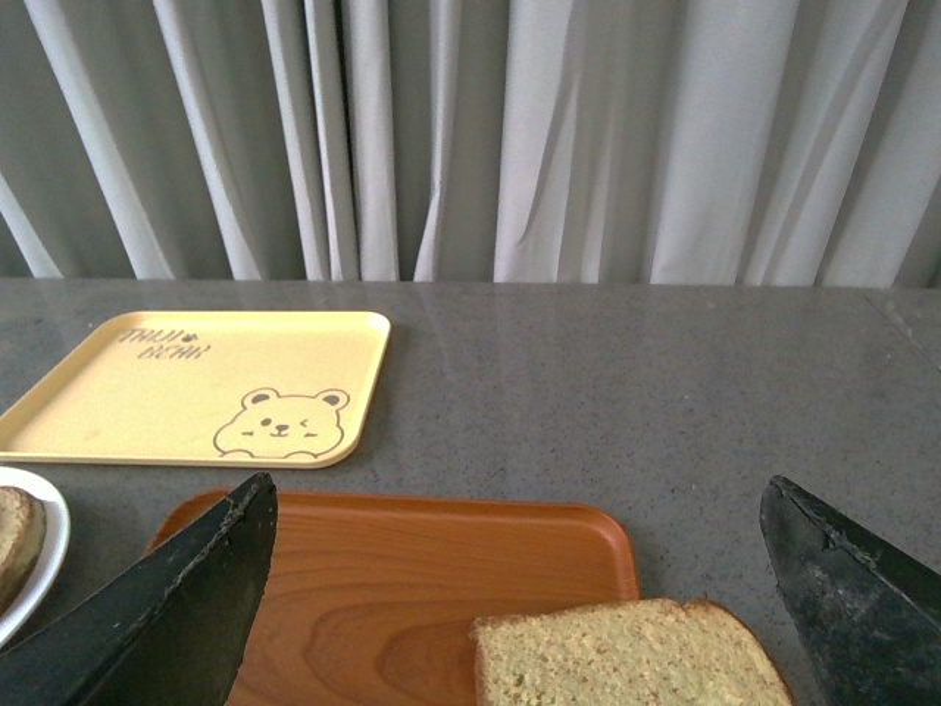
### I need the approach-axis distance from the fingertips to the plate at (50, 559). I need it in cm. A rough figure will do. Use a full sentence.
For the fingertips to be even with the plate at (50, 559), the arm must advance 16 centimeters.

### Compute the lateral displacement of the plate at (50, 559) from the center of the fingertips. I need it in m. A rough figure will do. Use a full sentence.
The side-to-side move that centers the gripper on the plate at (50, 559) is 0.25 meters to the left.

